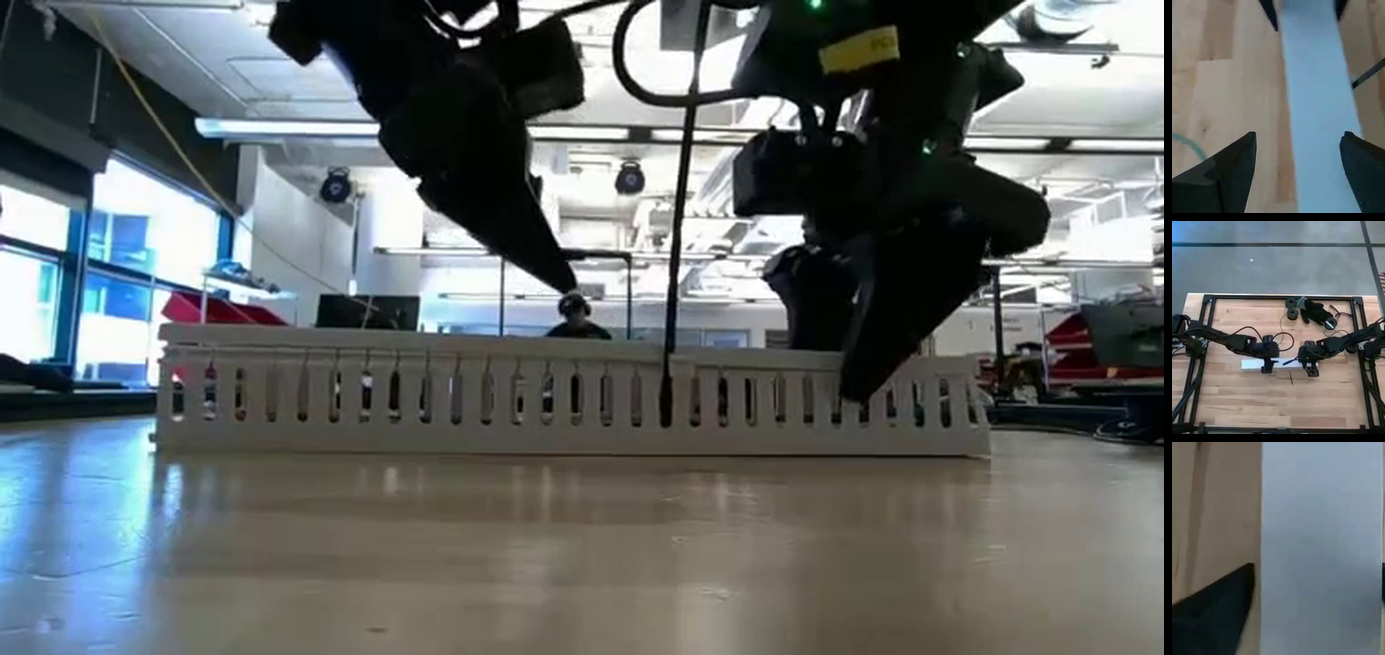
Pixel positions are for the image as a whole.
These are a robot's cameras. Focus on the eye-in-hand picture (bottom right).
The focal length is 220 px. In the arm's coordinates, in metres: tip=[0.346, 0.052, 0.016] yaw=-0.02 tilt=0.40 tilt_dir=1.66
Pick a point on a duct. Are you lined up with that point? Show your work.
Duct: pixel (1321, 516)
Going straight down, the gripper lands at: (1317, 573)
Error right in the picture ≈ 0.000 m
Error up in the picture ≈ 0.027 m
Picture right, in the arm's axes = (cos(yaw), sin(yaw)) = (cos(-0.02), sin(-0.02)) = (1.000, -0.020)
Picture up, in the arm's axes = (-sin(yaw), cos(yaw)) = (0.020, 1.000)
Move = error right * picture right + error up * picture up = 0.000 * (1.000, -0.020) + 0.027 * (0.020, 1.000) = (0.001, 0.027) m
Target = tip + move = (0.346, 0.052) + (0.001, 0.027) = (0.347, 0.079) m
Length of the move = sqrt(0.001^2 + 0.027^2) = 0.027 m
Lined up (within 0.02 m)? 0.027 >= 0.02, so no
